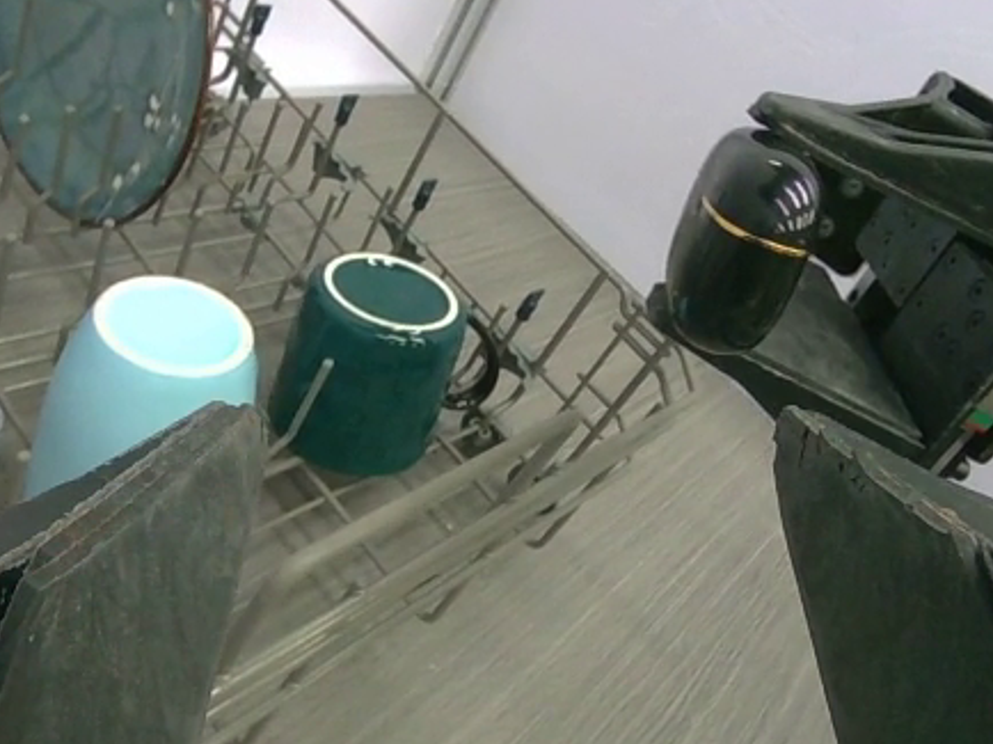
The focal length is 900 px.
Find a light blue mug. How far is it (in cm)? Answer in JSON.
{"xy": [136, 383], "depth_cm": 30.9}
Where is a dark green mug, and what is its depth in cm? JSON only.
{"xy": [364, 358], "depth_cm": 41.6}
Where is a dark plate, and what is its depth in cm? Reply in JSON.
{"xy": [97, 5], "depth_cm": 45.0}
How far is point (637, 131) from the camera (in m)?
0.858
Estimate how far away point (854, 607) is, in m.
0.115
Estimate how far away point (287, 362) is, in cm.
44.0
